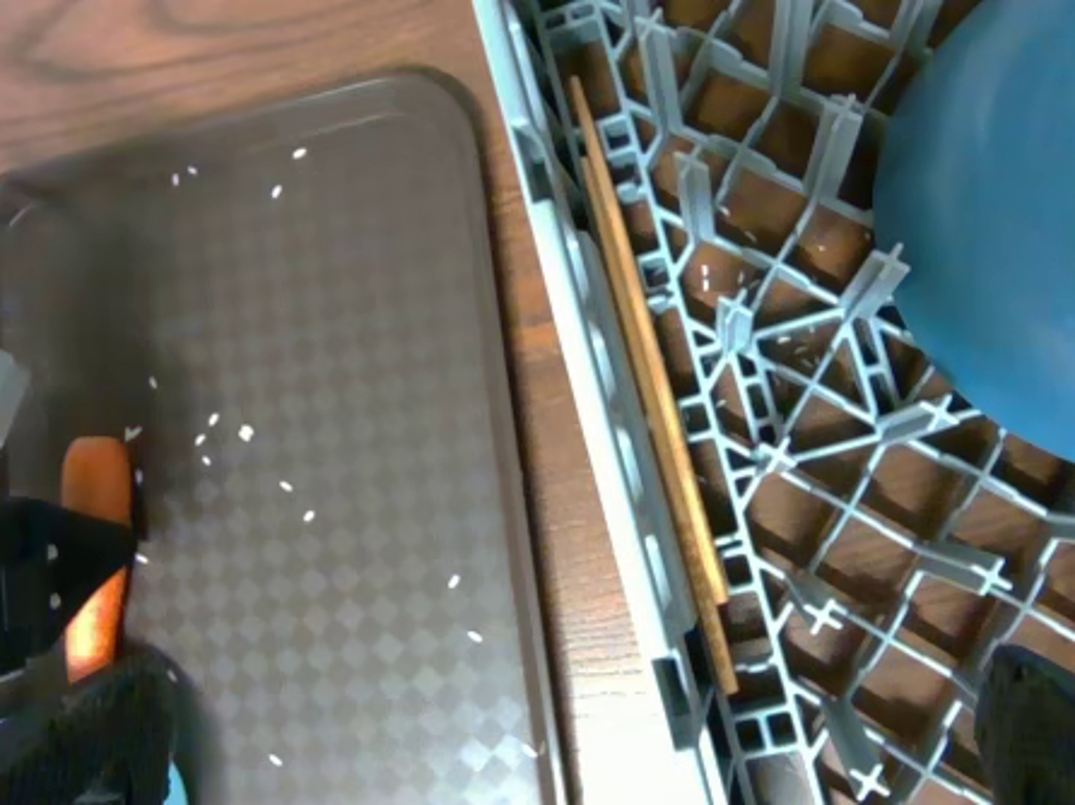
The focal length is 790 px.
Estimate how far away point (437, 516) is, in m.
0.37
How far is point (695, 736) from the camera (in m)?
0.26
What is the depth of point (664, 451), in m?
0.33
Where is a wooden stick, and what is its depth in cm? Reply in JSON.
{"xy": [709, 582], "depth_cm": 31.7}
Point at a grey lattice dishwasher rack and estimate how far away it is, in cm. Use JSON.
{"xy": [806, 362], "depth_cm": 33.9}
